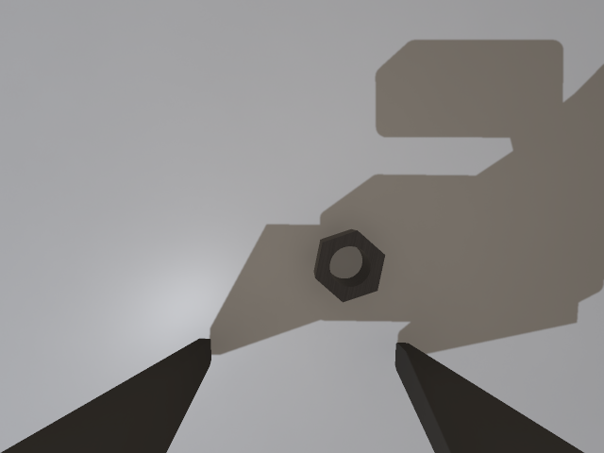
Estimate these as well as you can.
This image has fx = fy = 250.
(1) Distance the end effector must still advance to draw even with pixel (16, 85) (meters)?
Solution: 0.006 m
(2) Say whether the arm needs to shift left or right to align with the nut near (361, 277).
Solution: Right
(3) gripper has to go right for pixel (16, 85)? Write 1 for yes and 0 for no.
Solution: 0
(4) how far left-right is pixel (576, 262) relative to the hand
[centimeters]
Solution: 12.4 cm right
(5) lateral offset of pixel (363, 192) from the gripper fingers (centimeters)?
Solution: 2.7 cm right
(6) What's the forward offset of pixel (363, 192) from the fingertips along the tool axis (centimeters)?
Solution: 0.7 cm
